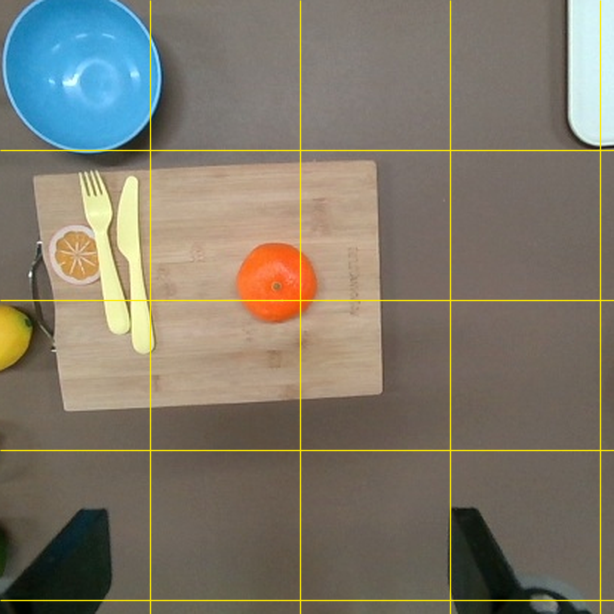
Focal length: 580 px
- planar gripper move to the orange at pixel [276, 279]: 1.1 inches left; 2.0 inches up
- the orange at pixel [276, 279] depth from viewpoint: 20.3 inches
